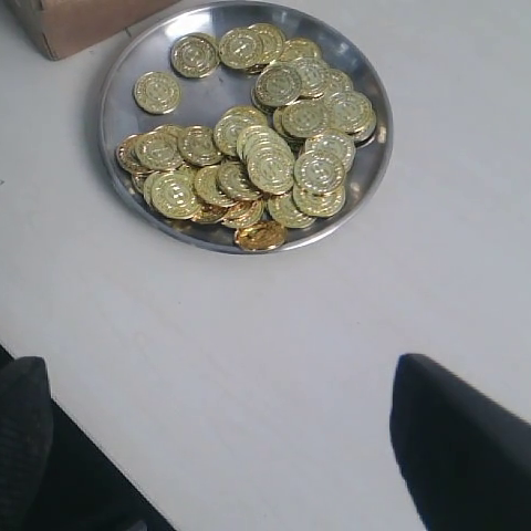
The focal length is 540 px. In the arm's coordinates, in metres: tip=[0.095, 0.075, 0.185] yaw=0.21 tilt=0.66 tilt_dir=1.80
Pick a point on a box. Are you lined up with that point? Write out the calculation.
Box: pixel (70, 22)
Going straight down, the gripper lands at: (216, 407)
Offset right in the image ≈ -0.109 m
Offset up in the image ≈ 0.261 m
Image right, in the arm's axes = (cos(yaw), sin(yaw)) = (cos(0.21), sin(0.21)) = (0.978, 0.208)
Image up, in the arm's axes = (-sin(yaw), cos(yaw)) = (-0.208, 0.978)
Move = offset right · image right + offset up · image up = -0.109 · (0.978, 0.208) + 0.261 · (-0.208, 0.978) = (-0.161, 0.233) m
Goal = tip + move = (0.095, 0.075) + (-0.161, 0.233) = (-0.066, 0.308) m
Distance to move = √((-0.161)² + 0.233²) = 0.283 m
Lined up (within 0.02 m)? 0.283 ≥ 0.02, so no
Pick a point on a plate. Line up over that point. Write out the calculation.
Plate: pixel (114, 83)
Going straight down, the gripper lands at: (216, 407)
Offset right in the image ≈ -0.078 m
Offset up in the image ≈ 0.224 m
Image right, in the arm's axes = (cos(yaw), sin(yaw)) = (cos(0.21), sin(0.21)) = (0.978, 0.208)
Image up, in the arm's axes = (-sin(yaw), cos(yaw)) = (-0.208, 0.978)
Move = offset right · image right + offset up · image up = -0.078 · (0.978, 0.208) + 0.224 · (-0.208, 0.978) = (-0.123, 0.203) m
Goal = tip + move = (0.095, 0.075) + (-0.123, 0.203) = (-0.028, 0.278) m
Distance to move = √((-0.123)² + 0.203²) = 0.237 m
Already lined up (within 0.02 m)? 0.237 ≥ 0.02, so no
